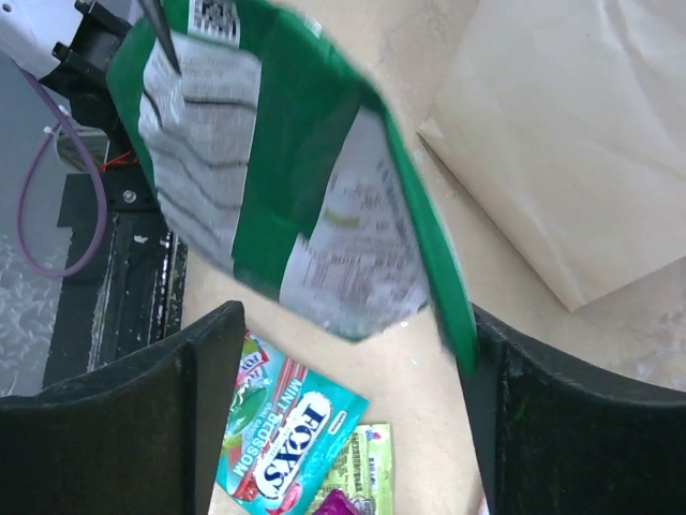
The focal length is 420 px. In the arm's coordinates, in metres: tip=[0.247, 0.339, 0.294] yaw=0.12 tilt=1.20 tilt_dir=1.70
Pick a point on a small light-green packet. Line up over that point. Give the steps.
Small light-green packet: at (360, 472)
Where the gripper would land: (356, 366)
Offset right in the image ≈ 0.003 m
Offset up in the image ≈ -0.095 m
Image right, in the arm's axes = (cos(yaw), sin(yaw)) = (cos(0.12), sin(0.12)) = (0.993, 0.120)
Image up, in the arm's axes = (-sin(yaw), cos(yaw)) = (-0.120, 0.993)
Move = offset right * image right + offset up * image up = 0.003 * (0.993, 0.120) + (-0.095) * (-0.120, 0.993) = (0.014, -0.094) m
Goal = tip + move = (0.247, 0.339) + (0.014, -0.094) = (0.261, 0.245) m
Distance to move = sqrt(0.014^2 + (-0.094)^2) = 0.095 m
Lined up to begin with (within 0.02 m)? 0.095 >= 0.02, so no
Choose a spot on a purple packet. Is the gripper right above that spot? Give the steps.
Purple packet: at (334, 499)
Where the gripper would land: (356, 366)
Offset right in the image ≈ -0.018 m
Offset up in the image ≈ -0.112 m
Image right, in the arm's axes = (cos(yaw), sin(yaw)) = (cos(0.12), sin(0.12)) = (0.993, 0.120)
Image up, in the arm's axes = (-sin(yaw), cos(yaw)) = (-0.120, 0.993)
Move = offset right * image right + offset up * image up = -0.018 * (0.993, 0.120) + (-0.112) * (-0.120, 0.993) = (-0.004, -0.113) m
Goal = tip + move = (0.247, 0.339) + (-0.004, -0.113) = (0.243, 0.226) m
Distance to move = sqrt((-0.004)^2 + (-0.113)^2) = 0.113 m
Lined up (within 0.02 m)? 0.113 >= 0.02, so no
